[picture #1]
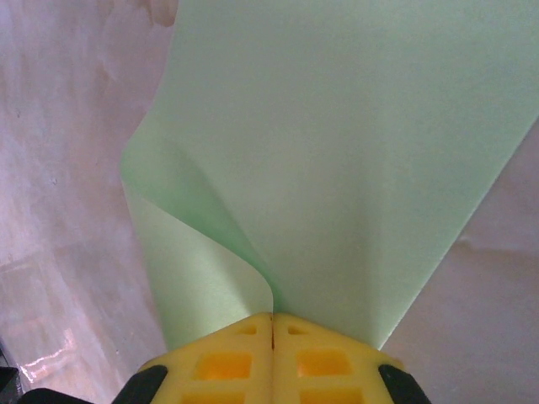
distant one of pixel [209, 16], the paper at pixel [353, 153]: Pixel [209, 16]
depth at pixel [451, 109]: 62 mm
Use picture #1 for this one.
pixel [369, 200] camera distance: 73 mm
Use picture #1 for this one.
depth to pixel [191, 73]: 104 mm
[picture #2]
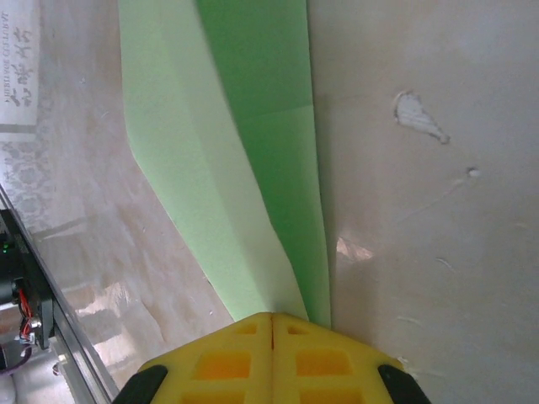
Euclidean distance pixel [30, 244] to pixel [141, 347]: 253 mm
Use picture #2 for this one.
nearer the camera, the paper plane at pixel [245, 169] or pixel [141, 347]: The paper plane at pixel [245, 169]
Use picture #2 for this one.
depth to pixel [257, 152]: 91 mm
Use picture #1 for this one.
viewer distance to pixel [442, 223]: 66 mm
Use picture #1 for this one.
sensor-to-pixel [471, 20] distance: 59 mm
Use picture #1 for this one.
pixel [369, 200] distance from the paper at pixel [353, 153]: 11 mm
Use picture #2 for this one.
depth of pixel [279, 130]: 85 mm
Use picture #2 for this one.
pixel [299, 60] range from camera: 78 mm
